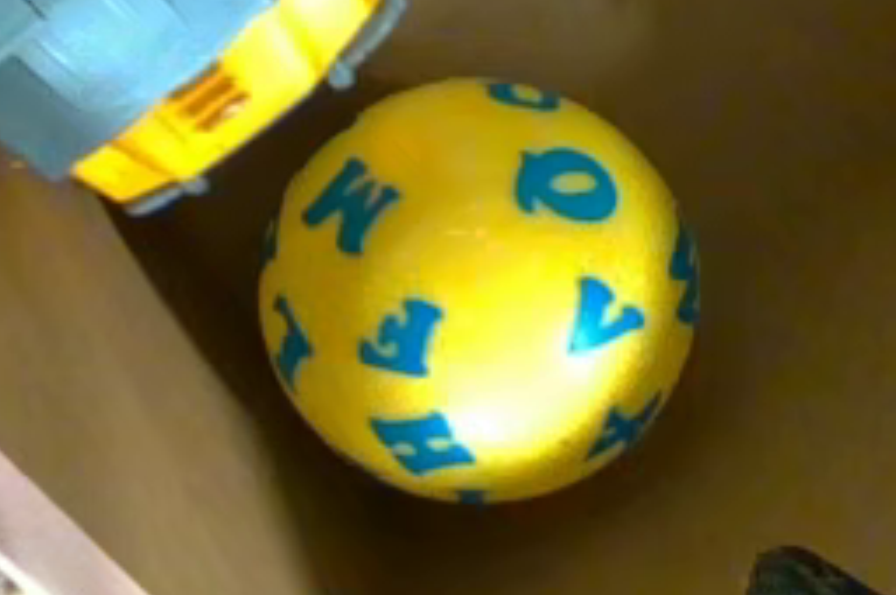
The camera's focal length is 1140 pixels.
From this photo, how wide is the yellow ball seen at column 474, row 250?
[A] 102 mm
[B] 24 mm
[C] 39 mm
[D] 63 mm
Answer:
D
